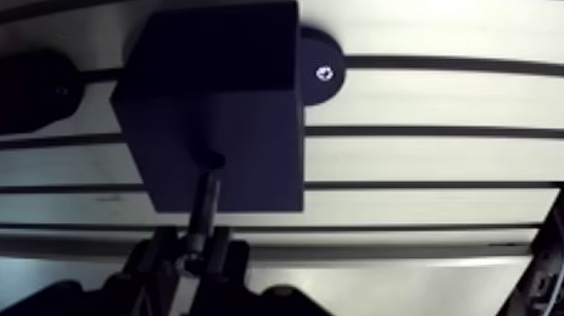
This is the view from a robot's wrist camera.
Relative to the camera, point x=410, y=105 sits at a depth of 10.5 inches.
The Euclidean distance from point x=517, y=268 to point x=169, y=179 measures 12.0 inches.
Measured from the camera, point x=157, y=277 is 5.5 inches away.
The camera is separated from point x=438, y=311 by 16.9 inches.
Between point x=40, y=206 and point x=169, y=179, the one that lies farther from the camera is point x=40, y=206.
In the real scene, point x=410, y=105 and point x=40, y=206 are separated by 11.6 inches, point to point.
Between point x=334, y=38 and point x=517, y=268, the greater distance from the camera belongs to point x=517, y=268.
